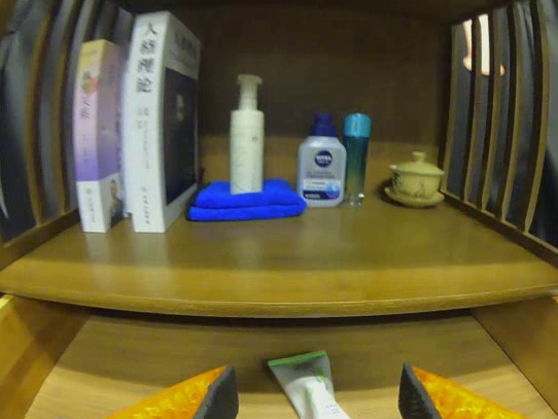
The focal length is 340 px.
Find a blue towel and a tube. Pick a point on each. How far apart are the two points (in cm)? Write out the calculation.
Blue towel: at (272, 204), depth ~ 38.5 cm
Tube: at (300, 372), depth ~ 27.0 cm
Difference in the image plane ~ 18.3 cm
Depth difference = 38.5 - 27.0 = 11.5 cm
Distance = sqrt(difference in the image plane**2 + depth difference**2) = sqrt(18.3**2 + 11.5**2) = 21.6 cm
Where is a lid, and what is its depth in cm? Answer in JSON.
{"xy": [358, 121], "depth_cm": 42.5}
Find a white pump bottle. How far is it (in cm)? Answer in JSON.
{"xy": [244, 119], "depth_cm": 39.3}
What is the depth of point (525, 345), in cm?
28.7
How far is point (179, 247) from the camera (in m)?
0.289
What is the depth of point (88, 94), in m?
0.251
